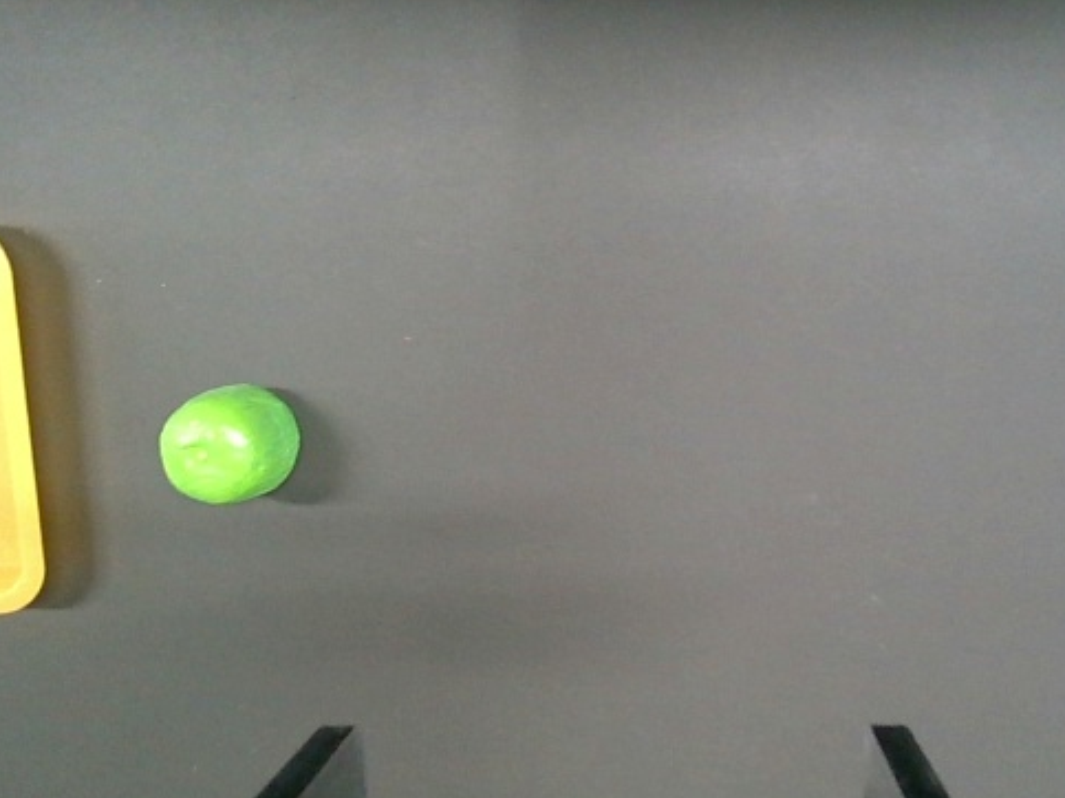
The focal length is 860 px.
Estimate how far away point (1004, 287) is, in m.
0.556
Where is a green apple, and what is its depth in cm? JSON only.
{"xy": [230, 446], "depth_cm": 51.5}
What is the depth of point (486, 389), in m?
0.574
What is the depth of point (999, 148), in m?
0.539
